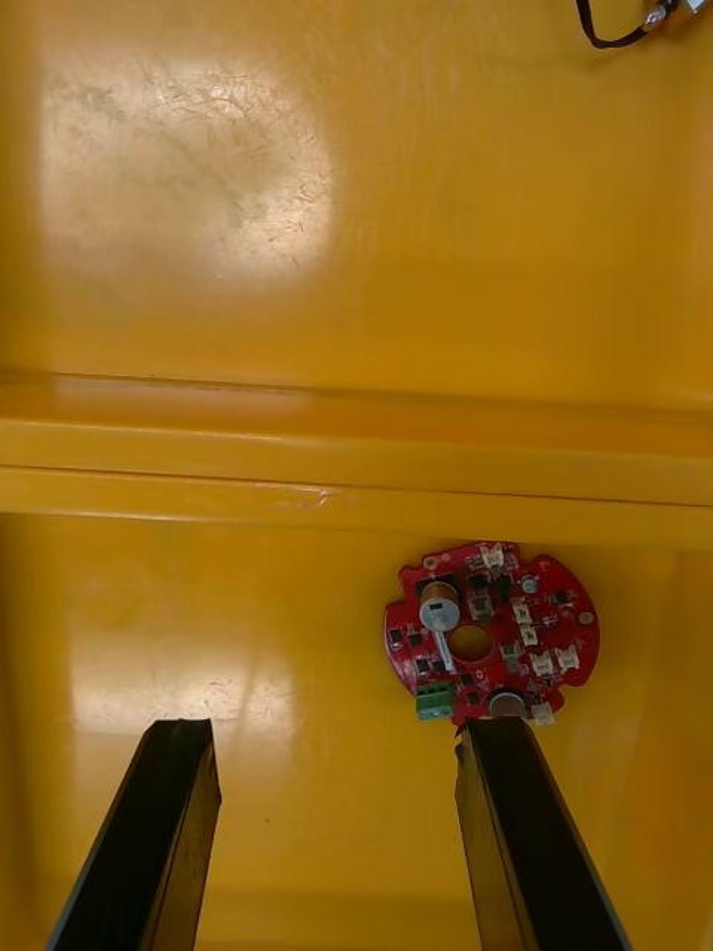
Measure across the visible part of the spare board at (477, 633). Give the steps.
Physical size ≈ 9.1 cm
Endpoints: (385, 633), (599, 633)
Size in the image = 599 - 385 = 214 px
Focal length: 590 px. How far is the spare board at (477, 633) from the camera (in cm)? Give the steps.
Distance from the camera = focal length × physical size / size in the image = 590 × 9.1 / 214 = 25.1 cm
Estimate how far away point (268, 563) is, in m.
0.26
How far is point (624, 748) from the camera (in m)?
0.28
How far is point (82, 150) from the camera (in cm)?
21.4
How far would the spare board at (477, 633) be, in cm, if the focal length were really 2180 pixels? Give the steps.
Distance from the camera = focal length × physical size / size in the image = 2180 × 9.1 / 214 = 92.7 cm
